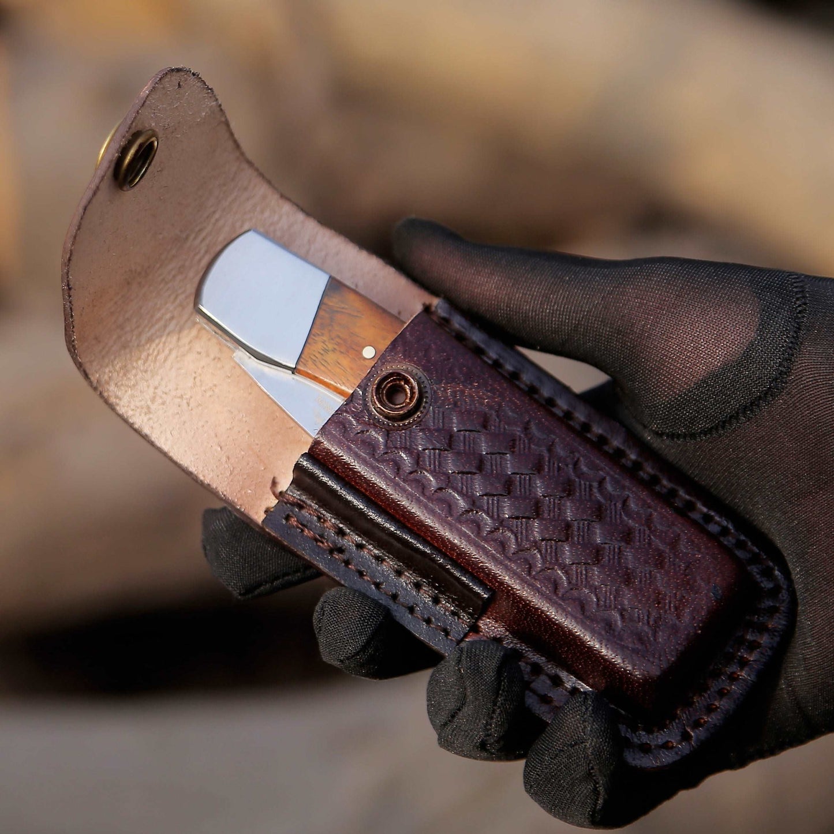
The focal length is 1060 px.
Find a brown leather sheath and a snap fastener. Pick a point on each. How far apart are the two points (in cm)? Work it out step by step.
Brown leather sheath: at (429, 470), depth: about 19.8 cm
Snap fastener: at (397, 393), depth: about 20.0 cm
Difference in the image plane: about 1.5 cm
Depth difference = 20.0 - 19.8 = 0.2 cm
Total distance = sqrt(difference in the image plane^2 + depth difference^2) = sqrt(1.5^2 + 0.2^2) = 1.5 cm
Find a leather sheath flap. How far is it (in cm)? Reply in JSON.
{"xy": [163, 279], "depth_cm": 21.5}
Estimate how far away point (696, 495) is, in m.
0.210
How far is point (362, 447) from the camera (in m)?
0.198
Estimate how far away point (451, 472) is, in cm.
19.8
